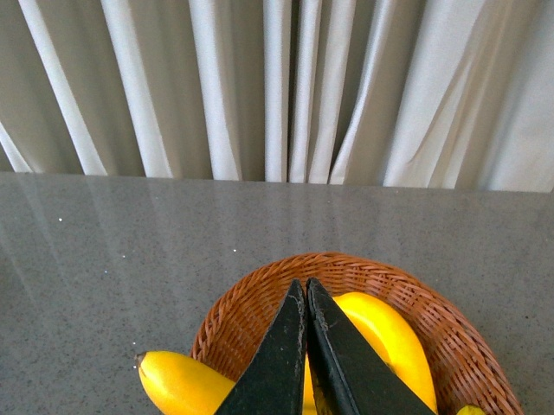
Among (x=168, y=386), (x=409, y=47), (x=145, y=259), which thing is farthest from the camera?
(x=409, y=47)

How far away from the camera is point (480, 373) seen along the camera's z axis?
262 millimetres

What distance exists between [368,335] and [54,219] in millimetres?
504

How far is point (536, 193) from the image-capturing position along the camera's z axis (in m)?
0.61

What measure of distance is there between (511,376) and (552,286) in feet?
0.55

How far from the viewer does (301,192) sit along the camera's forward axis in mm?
615

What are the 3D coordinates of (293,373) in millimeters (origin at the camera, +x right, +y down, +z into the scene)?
(3, 30, 64)

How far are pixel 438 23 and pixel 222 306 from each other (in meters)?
0.45

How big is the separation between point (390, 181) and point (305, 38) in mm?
287

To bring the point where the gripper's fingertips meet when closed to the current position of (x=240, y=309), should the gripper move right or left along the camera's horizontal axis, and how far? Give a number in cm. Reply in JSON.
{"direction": "left", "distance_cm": 4.2}

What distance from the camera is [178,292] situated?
413 millimetres

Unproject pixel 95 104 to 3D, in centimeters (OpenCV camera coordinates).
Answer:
(-32.3, -19.1, 60.9)

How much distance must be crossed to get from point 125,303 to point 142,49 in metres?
0.38

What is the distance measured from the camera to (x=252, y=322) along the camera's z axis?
1.087 ft

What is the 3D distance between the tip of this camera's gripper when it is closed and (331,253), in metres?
0.27

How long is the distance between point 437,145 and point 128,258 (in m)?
0.50

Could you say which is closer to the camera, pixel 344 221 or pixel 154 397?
pixel 154 397

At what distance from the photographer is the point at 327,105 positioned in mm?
540

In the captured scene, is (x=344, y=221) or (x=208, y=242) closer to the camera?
(x=208, y=242)

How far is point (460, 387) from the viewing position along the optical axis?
272 millimetres

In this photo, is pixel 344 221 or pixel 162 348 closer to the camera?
pixel 162 348

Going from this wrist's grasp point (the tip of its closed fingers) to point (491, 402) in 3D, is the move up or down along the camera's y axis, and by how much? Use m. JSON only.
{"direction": "down", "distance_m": 0.115}

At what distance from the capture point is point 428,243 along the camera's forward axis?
491mm

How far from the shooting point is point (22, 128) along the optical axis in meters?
0.63

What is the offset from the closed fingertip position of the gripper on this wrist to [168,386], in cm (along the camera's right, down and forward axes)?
(-7.7, 8.9, 11.8)

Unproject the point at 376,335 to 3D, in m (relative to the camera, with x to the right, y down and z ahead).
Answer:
(0.089, 0.111, 0.307)

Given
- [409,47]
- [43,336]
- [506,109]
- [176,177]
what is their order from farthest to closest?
[176,177], [506,109], [409,47], [43,336]
